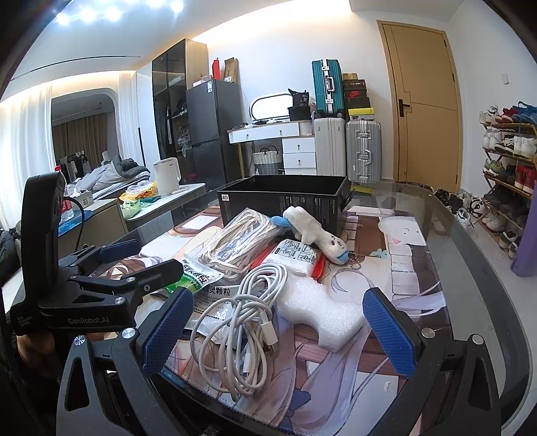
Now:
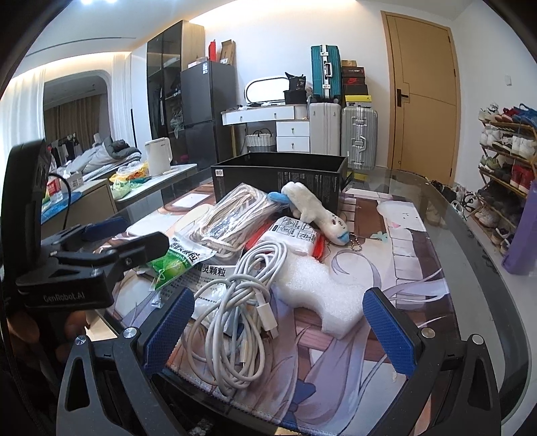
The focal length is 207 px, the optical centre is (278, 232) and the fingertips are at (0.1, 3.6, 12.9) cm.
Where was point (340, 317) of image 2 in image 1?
[334, 332]
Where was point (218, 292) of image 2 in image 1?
[225, 310]
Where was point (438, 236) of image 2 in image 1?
[442, 246]
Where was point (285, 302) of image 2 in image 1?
[286, 319]
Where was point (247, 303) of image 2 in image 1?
[252, 320]
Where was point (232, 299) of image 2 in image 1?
[239, 317]
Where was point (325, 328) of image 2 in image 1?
[321, 342]
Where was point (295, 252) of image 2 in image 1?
[295, 273]
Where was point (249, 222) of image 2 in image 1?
[253, 245]
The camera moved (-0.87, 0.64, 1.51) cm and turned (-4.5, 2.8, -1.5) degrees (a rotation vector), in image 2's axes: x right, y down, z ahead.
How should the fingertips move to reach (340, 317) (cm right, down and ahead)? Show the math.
Same point in image 1: (334, 332)
Lens distortion: significant, but it mostly cancels in the depth
Corrected for the turn = (334, 332) rotated by (4.5, -2.8, 1.5) degrees = (319, 313)
Parallax in x = 319 - 340 = -21 px
Pixels from centre = 319 - 278 = 41 px
Depth = (focal length * move right - pixels from centre * move ahead) / parallax = (207 * (-0.87) - 41 * 1.51) / (-21) = (-180.09 - 61.91) / (-21) = -242 / (-21) = 11.5 cm
Right of the camera ~ 3.8 cm
Down from the camera ~ 5.2 cm
Offset = (right, down, depth) - fingertips = (3.8, 5.2, 11.5) - (0.1, 3.6, 12.9) = (3.7, 1.6, -1.4) cm
Between the fingers? maybe
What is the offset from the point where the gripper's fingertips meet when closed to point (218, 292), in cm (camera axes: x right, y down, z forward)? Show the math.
Same point in image 1: (225, 310)
Lens distortion: small
Corrected for the turn = (225, 310) rotated by (4.5, -2.8, 1.5) degrees = (214, 291)
Parallax in x = 214 - 218 = -4 px, too small to triangulate
Estimated depth ~ 15.9 cm
Right of the camera ~ -4.9 cm
Down from the camera ~ 4.9 cm
Offset = (right, down, depth) - fingertips = (-4.9, 4.9, 15.9) - (0.1, 3.6, 12.9) = (-5.0, 1.3, 3.0) cm
Between the fingers? no
